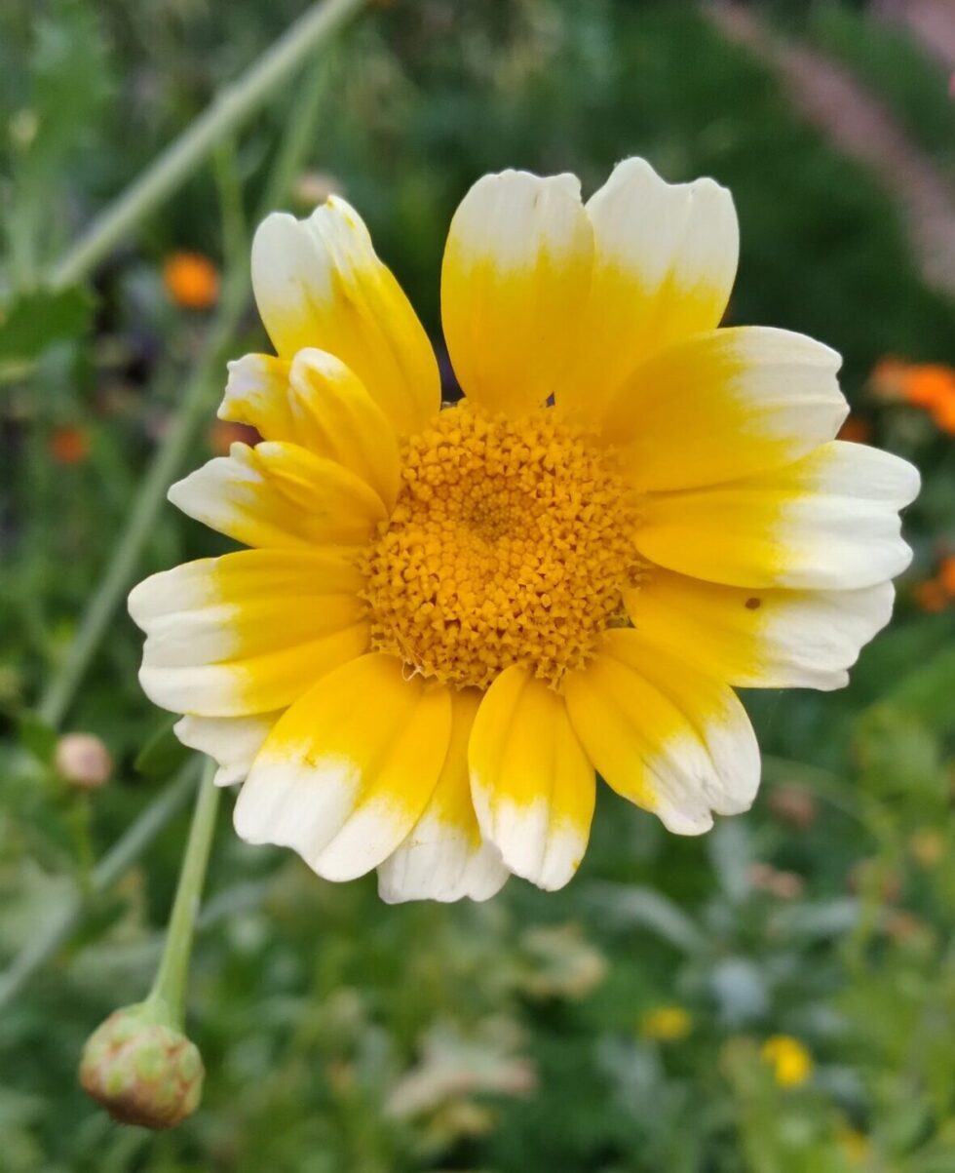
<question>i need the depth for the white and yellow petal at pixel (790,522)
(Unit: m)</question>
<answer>0.120 m</answer>
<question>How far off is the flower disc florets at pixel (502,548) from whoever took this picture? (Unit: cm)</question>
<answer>12.9 cm</answer>
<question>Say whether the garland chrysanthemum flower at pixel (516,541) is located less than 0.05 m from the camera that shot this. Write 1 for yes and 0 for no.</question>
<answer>0</answer>
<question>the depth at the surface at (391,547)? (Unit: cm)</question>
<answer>12.8 cm</answer>
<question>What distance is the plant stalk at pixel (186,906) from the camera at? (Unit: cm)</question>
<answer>12.5 cm</answer>
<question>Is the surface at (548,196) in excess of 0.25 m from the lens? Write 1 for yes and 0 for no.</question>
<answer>0</answer>
